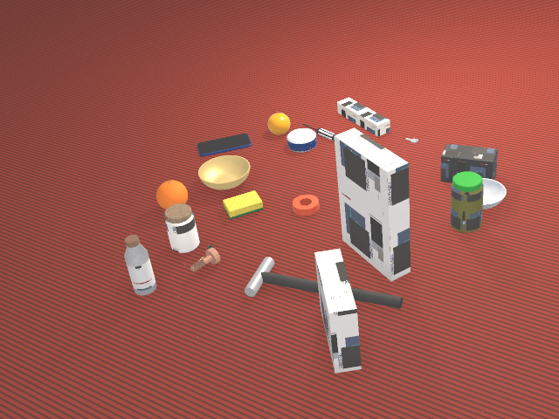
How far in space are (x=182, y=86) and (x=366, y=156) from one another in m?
1.201

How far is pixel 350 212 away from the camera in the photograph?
67.60 inches

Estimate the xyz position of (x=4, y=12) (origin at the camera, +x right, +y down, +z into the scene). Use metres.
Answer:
(-1.248, -0.895, 3.458)

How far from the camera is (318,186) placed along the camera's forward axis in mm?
2012

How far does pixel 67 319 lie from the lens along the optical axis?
169.1 cm

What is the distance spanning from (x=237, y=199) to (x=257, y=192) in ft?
0.274

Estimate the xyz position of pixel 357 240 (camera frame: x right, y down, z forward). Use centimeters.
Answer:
(17.9, 7.1, 174.0)

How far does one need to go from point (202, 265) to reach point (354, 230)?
1.184ft

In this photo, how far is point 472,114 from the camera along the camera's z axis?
7.303ft

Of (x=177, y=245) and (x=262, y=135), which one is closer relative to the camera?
(x=177, y=245)

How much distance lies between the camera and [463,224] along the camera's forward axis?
1.764 meters

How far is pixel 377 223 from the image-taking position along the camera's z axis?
1.623 m

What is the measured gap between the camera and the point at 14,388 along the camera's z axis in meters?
1.538

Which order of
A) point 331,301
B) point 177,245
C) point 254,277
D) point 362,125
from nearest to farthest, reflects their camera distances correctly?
1. point 331,301
2. point 254,277
3. point 177,245
4. point 362,125

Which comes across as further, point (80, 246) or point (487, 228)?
point (80, 246)

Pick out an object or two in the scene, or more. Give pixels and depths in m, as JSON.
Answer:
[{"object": "box", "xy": [338, 311], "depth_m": 1.385}]

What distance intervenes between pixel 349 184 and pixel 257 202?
34.3 centimetres

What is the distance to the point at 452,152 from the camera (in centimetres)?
193.0
